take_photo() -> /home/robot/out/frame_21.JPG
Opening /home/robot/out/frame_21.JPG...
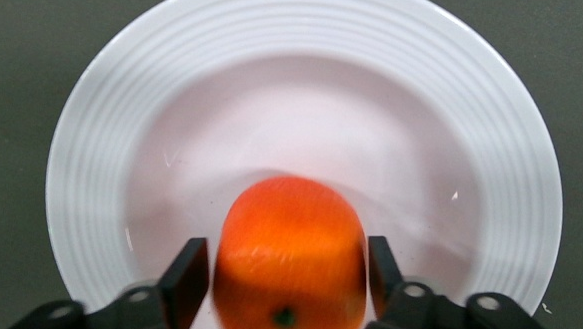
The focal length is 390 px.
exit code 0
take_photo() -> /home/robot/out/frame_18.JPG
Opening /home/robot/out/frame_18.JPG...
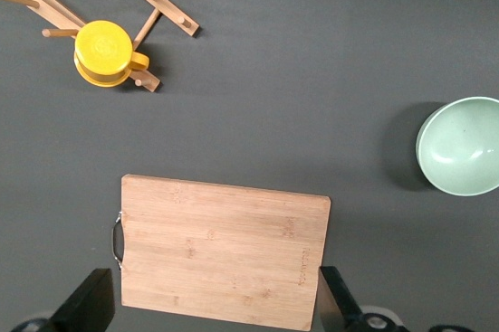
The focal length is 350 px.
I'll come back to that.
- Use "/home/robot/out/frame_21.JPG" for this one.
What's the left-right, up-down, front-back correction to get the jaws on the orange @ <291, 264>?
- Right: 0.1 inches, up: 0.7 inches, back: 1.2 inches
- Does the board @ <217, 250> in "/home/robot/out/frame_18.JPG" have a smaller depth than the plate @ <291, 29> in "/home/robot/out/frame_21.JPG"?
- Nope
